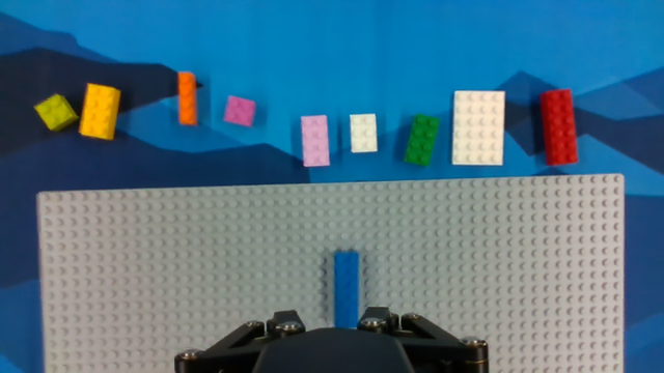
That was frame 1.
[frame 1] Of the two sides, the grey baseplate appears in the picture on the left.
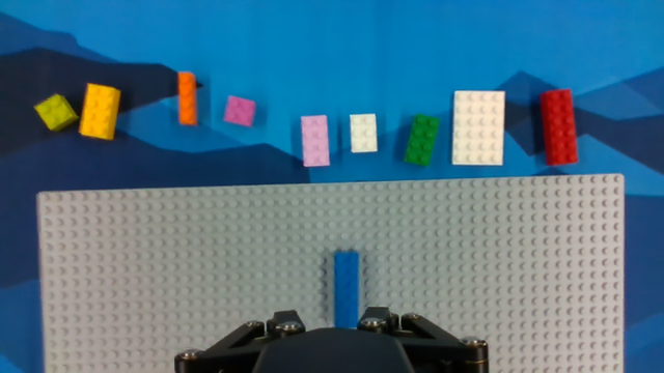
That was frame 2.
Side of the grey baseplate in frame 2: left.
